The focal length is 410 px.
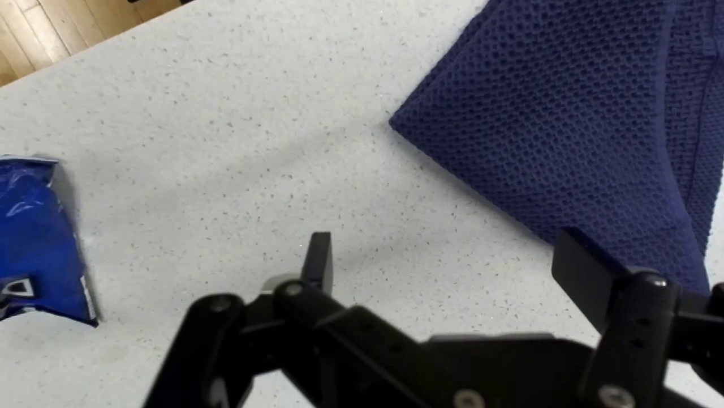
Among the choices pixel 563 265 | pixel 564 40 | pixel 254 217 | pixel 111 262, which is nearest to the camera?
pixel 563 265

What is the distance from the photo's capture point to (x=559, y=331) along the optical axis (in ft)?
1.044

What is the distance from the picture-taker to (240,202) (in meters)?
0.294

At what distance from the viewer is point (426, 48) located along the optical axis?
249 mm

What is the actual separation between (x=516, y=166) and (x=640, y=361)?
18.6cm

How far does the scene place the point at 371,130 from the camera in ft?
0.884

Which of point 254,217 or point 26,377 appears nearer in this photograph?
point 254,217

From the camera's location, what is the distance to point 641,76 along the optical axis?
239mm

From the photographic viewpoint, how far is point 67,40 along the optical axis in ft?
3.758

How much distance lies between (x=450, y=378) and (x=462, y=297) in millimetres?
248

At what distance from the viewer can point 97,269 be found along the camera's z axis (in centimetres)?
32.2

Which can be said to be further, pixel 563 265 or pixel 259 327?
pixel 563 265

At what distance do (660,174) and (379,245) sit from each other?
18.4cm

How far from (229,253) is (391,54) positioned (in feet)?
0.604

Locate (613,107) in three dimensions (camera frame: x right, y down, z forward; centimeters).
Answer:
(14.6, -5.4, 24.3)

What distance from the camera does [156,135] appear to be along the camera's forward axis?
0.916 ft

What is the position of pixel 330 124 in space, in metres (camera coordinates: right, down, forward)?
(-0.023, -0.049, 0.270)

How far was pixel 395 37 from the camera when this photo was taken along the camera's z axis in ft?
0.812

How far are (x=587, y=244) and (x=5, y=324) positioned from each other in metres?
0.442

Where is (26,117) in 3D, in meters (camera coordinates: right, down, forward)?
(-0.230, -0.056, 0.280)

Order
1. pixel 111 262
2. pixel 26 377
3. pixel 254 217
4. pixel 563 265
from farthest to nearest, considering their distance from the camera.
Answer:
pixel 26 377
pixel 111 262
pixel 254 217
pixel 563 265

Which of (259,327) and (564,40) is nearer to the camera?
(259,327)

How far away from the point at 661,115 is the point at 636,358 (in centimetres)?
22.6
